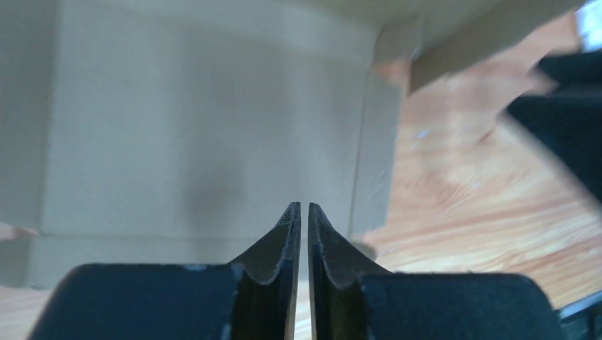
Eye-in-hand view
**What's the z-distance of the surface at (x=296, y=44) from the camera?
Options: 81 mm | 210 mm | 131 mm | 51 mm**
210 mm

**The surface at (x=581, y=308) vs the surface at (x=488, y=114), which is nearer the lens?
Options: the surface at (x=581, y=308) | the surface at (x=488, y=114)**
the surface at (x=488, y=114)

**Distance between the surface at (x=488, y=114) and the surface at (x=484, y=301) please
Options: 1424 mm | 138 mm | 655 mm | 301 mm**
301 mm

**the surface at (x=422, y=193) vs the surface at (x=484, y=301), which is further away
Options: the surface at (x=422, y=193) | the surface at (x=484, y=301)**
the surface at (x=422, y=193)

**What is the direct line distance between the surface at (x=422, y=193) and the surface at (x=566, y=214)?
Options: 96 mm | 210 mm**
210 mm

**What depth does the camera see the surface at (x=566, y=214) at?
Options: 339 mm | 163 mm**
339 mm

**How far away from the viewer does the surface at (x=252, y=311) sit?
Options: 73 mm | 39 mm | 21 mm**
39 mm

